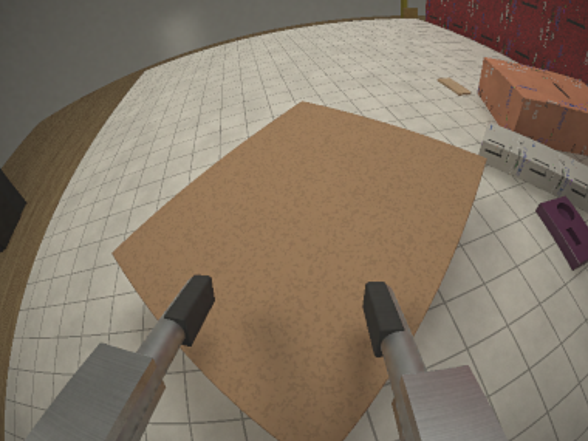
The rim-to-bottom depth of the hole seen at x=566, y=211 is 0.009 meters.
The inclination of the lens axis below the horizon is 49 degrees.
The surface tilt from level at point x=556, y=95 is 0 degrees.
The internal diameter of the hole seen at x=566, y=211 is 0.027 meters.
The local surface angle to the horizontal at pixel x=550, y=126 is 90 degrees.
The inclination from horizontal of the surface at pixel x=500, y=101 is 90 degrees.
